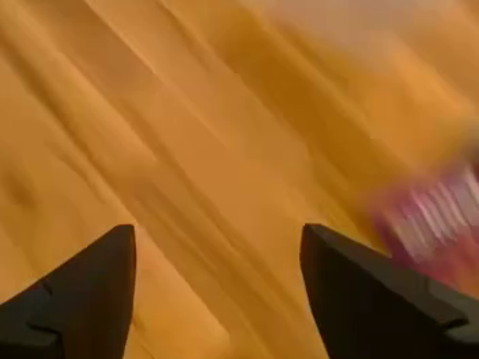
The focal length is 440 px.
Operator: What is the fingertip distance to the purple packet seen at (440, 216)? A rough figure will do.
Robot: 23 centimetres.
